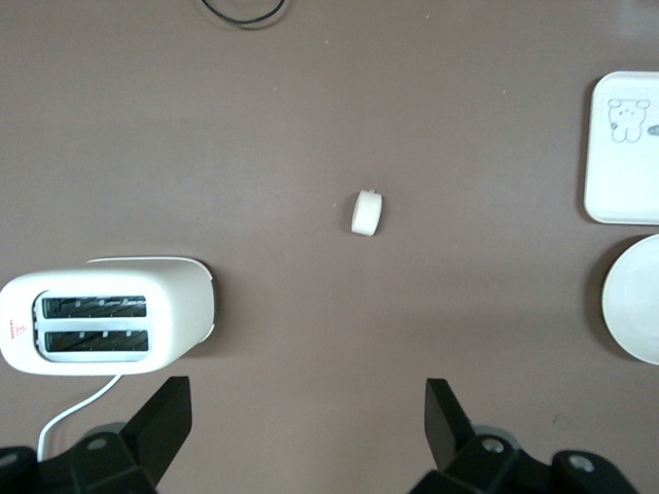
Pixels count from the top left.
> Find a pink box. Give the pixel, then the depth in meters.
Not in frame
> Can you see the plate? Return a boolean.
True
